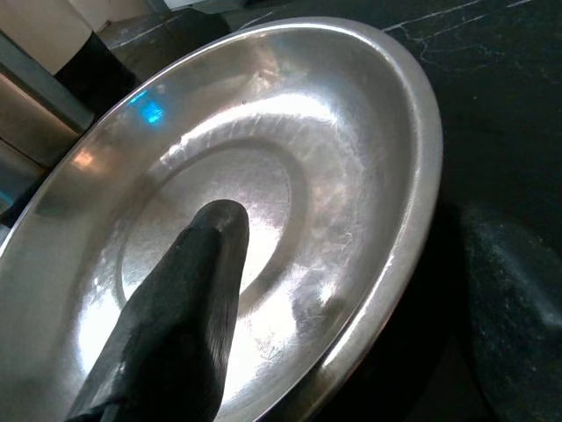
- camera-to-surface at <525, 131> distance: 12.5cm
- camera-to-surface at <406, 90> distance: 9.9cm
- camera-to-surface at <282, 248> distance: 13.0cm
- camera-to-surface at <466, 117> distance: 14.1cm
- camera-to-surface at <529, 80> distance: 13.9cm
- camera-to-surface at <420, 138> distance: 9.1cm
